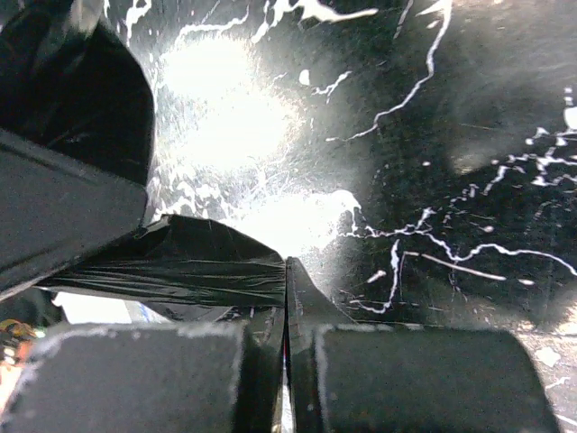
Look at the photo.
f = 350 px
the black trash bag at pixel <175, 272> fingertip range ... 5.8 cm
